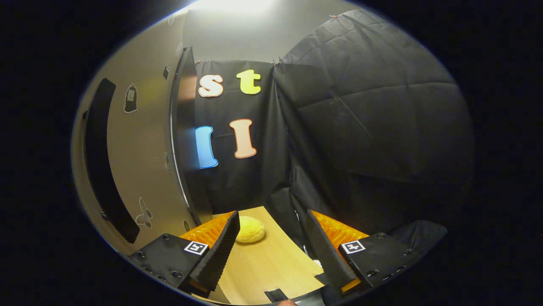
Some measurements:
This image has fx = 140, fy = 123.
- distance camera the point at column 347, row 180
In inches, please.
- Depth: 22.1 inches.
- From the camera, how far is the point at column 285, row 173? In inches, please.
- Around 40.4 inches.
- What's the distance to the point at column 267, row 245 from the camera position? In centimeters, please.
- That's 45.9 centimeters.
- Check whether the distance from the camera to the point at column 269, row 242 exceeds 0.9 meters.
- no
